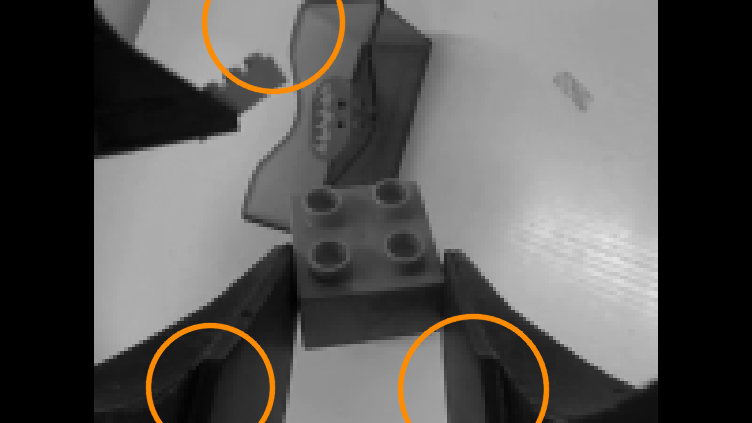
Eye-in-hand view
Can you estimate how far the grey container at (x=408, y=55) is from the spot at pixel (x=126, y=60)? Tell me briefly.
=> The distance is about 0.204 meters.
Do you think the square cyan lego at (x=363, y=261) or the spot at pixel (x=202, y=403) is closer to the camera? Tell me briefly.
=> The spot at pixel (x=202, y=403), it seems.
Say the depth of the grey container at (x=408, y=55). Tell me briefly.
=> Looks like 0.469 meters.
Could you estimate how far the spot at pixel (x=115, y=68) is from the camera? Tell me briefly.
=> Its depth is about 0.341 meters.
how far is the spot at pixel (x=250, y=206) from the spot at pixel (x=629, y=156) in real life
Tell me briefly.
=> Roughly 0.248 meters in a straight line.
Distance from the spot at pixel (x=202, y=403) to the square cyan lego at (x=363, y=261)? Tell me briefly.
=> My estimate is 0.071 meters.
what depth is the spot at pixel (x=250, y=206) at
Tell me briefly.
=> Its depth is about 0.452 meters.
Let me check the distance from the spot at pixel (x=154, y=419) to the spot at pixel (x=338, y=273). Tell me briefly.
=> It's about 0.076 meters.
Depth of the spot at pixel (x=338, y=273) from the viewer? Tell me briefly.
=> About 0.137 meters.
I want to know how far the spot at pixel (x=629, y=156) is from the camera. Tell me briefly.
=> The spot at pixel (x=629, y=156) sits about 0.352 meters away.
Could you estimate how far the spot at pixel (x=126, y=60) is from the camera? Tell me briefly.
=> Estimated at 0.342 meters.
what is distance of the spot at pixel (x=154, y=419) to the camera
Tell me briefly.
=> It's roughly 0.063 meters from the lens.
